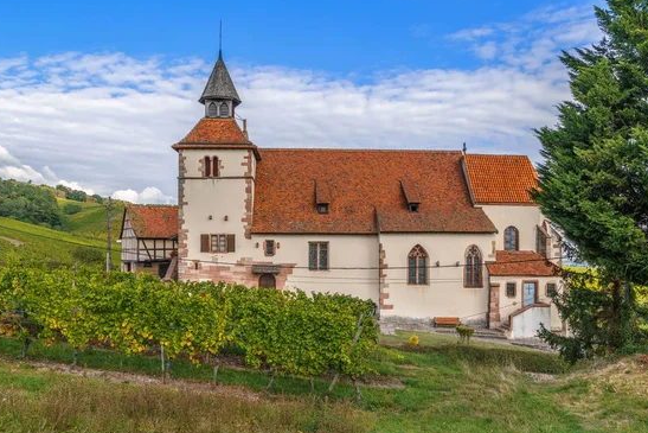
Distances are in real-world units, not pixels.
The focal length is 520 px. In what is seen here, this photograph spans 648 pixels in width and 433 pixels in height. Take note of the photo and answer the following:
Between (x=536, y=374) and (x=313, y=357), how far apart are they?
27.7 feet

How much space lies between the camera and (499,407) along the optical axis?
13069 mm

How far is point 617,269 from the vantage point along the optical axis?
649 inches

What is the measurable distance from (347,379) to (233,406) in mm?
6756

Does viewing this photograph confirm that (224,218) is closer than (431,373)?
No

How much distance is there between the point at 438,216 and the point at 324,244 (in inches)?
296

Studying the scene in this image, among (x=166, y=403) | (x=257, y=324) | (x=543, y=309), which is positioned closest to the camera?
(x=166, y=403)

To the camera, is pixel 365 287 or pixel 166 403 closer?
pixel 166 403

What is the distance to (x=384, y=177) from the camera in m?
35.4

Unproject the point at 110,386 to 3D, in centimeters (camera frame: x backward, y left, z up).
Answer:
(-1312, 538, -427)

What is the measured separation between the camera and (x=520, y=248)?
3456 centimetres

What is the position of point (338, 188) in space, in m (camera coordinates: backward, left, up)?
(-34.72, -0.94, 1.90)

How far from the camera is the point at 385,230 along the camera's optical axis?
3200cm

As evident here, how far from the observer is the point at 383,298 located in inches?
1283

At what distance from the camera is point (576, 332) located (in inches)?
846

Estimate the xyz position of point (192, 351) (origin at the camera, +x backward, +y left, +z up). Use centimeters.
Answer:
(-1632, 412, -423)

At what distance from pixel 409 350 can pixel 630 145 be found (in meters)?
11.7

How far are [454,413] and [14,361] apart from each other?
1341 centimetres

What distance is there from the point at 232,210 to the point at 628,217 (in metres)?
22.6

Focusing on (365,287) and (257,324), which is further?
(365,287)

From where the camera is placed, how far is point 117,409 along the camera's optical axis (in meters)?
10.6

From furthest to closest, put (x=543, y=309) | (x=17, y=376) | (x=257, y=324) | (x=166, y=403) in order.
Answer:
(x=543, y=309) > (x=257, y=324) > (x=17, y=376) > (x=166, y=403)

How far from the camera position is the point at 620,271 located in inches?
647
